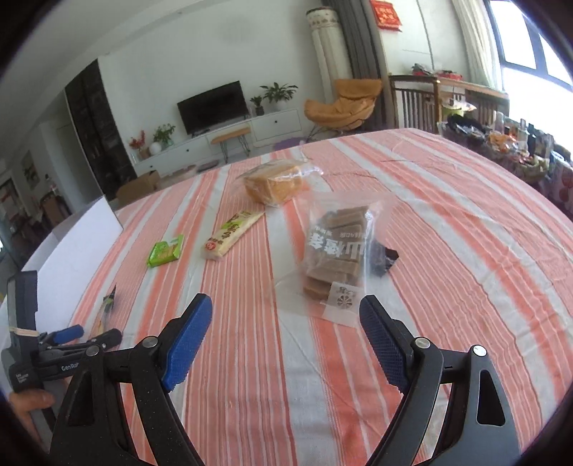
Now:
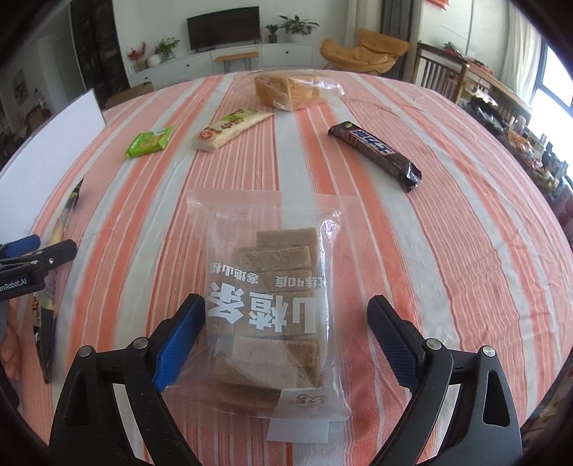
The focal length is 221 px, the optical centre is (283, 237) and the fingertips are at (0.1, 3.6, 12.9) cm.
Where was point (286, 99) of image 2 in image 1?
[270, 200]
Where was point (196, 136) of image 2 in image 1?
[203, 247]
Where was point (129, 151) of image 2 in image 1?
[149, 261]
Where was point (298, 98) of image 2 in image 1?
[282, 193]
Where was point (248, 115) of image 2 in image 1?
[243, 220]
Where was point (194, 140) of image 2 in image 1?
[202, 250]
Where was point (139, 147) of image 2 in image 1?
[158, 258]
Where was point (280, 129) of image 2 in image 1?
[271, 227]
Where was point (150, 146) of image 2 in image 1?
[166, 256]
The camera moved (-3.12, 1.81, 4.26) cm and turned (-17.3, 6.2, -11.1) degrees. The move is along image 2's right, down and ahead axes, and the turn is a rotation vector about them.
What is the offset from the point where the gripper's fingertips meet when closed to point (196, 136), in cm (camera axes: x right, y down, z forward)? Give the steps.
Match in image 1: (203, 247)
Lens distortion: too large to triangulate
Depth: about 20.3 cm
Right of the camera: about -9.2 cm
Down from the camera: about -10.7 cm
Offset = (right, down, depth) - fingertips = (-9.2, -10.7, 20.3) - (0.1, 3.6, 12.9) = (-9.3, -14.3, 7.4) cm
Between the fingers? no
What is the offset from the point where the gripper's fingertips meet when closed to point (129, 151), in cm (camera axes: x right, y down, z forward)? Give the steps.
Match in image 1: (149, 261)
Lens distortion: too large to triangulate
Depth: about 20.5 cm
Right of the camera: about -18.7 cm
Down from the camera: about -10.4 cm
Offset = (right, down, depth) - fingertips = (-18.7, -10.4, 20.5) - (0.1, 3.6, 12.9) = (-18.8, -14.0, 7.6) cm
Between the fingers? no
